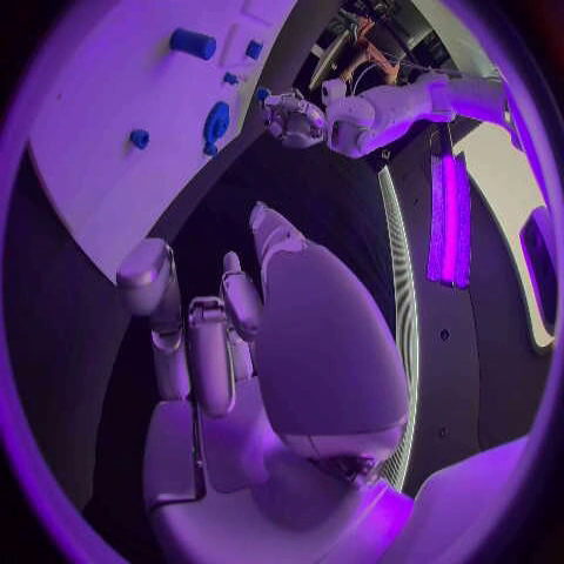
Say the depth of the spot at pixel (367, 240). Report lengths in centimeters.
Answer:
139 centimeters
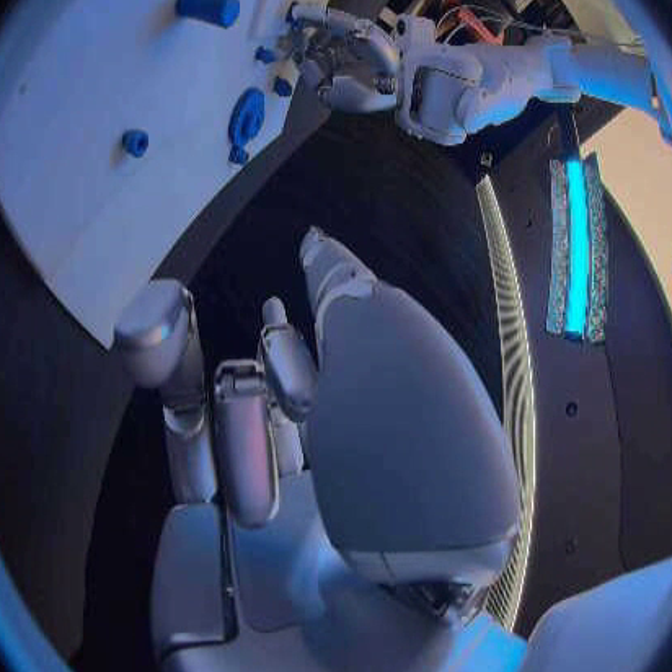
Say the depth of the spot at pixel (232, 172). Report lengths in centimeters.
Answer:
26 centimeters
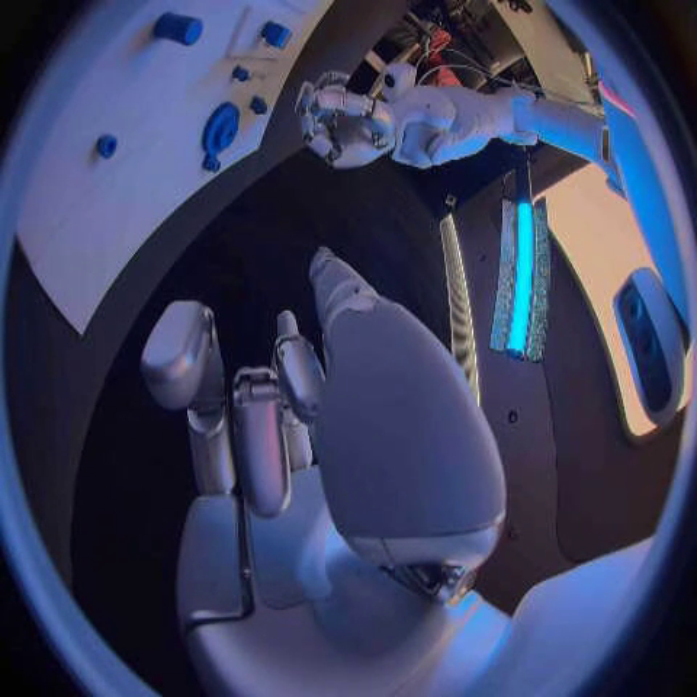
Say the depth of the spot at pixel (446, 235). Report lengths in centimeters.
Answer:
248 centimeters
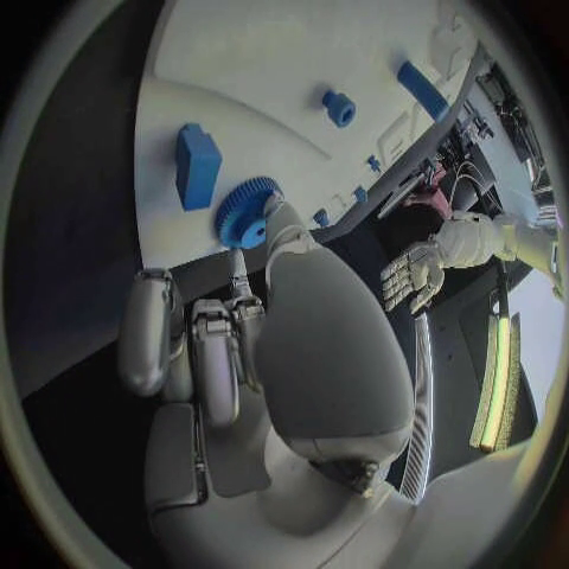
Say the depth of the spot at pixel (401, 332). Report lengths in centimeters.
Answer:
164 centimeters
